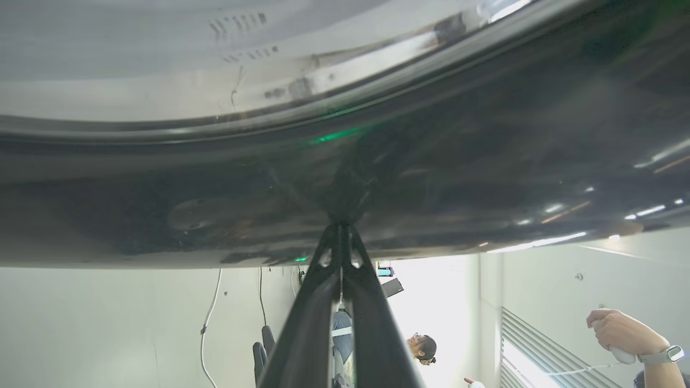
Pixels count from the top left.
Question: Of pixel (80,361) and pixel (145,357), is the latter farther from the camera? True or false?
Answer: True.

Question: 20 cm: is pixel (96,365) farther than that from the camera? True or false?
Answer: True.

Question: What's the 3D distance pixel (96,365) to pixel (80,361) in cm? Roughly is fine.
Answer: 4 cm.

